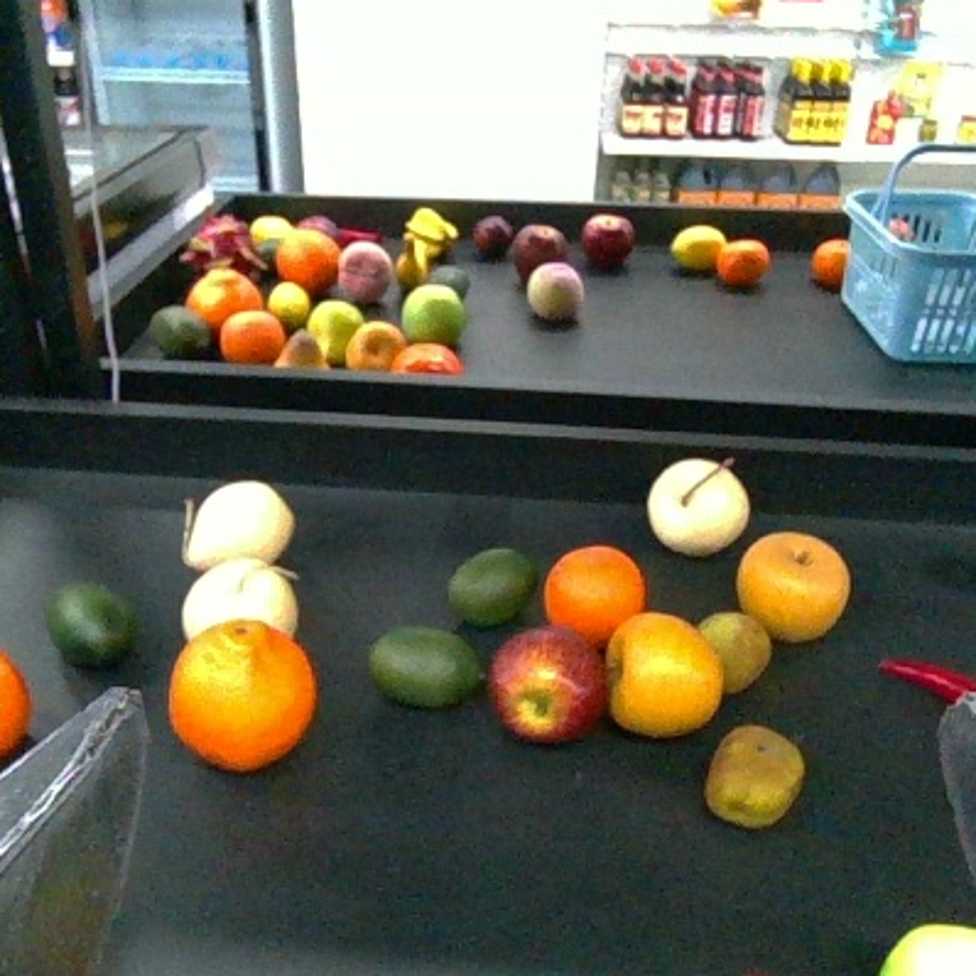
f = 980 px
<question>If this image were shown on a transparent display and viewed from its front, is the lemon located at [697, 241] to the right or left of the large orange located at [241, 692]?</question>
<answer>Right</answer>
<question>Would it be wrong to deny that the lemon is to the left of the large orange located at [241, 692], from the camera's perspective?</question>
<answer>No</answer>
<question>Trimming the image from the bottom edge upward, which of the lemon or the large orange located at [241, 692] stays visible longer?</question>
<answer>The lemon</answer>
